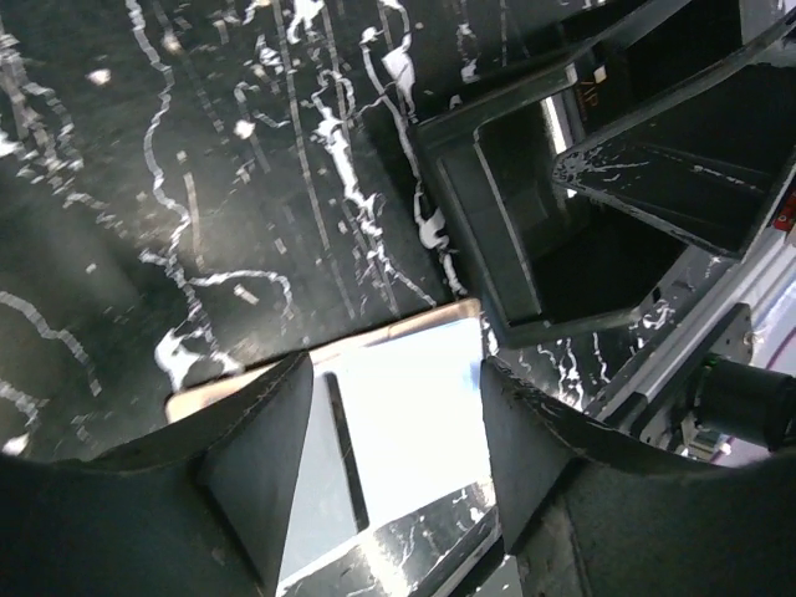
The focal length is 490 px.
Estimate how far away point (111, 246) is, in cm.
16.8
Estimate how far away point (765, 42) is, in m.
0.138
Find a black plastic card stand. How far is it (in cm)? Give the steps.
Position in the image: (698, 162)
Edge pixels: (671, 90), (760, 231)
Size in the image = √((760 - 671)² + (231 - 90)²) = 167 px
True size ≈ 5.6 cm
Distance from the camera = focal length × true size / size in the image = 490 × 5.6 / 167 = 16.4 cm
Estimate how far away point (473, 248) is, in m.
0.219
